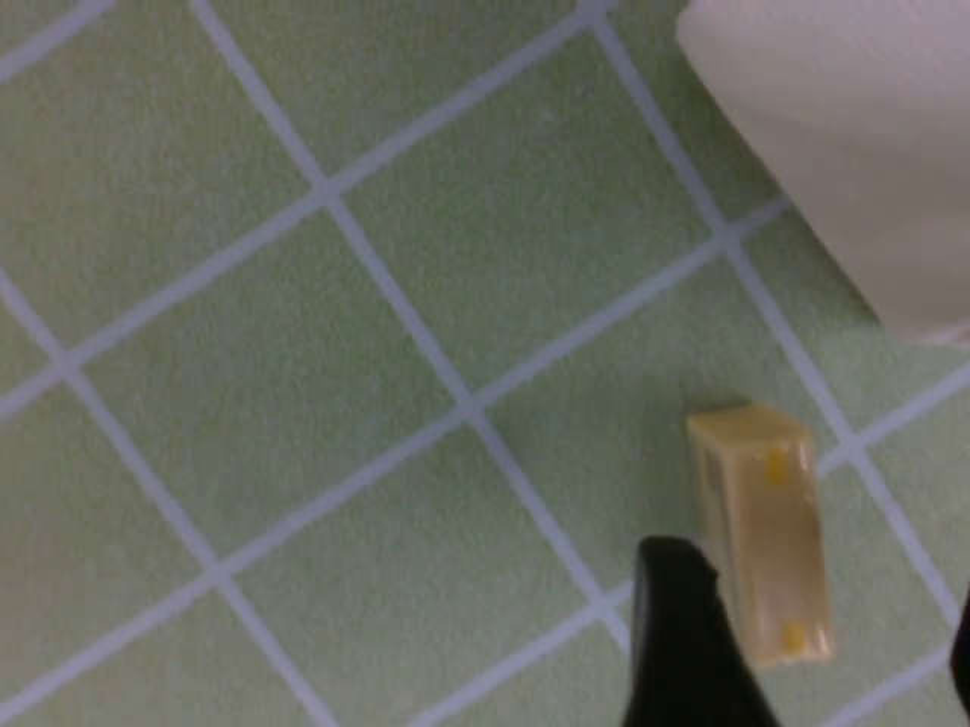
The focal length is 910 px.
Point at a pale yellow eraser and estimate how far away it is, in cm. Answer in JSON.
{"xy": [752, 453], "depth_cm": 13.4}
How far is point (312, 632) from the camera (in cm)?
16.7
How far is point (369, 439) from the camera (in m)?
0.160
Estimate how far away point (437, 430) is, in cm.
15.9
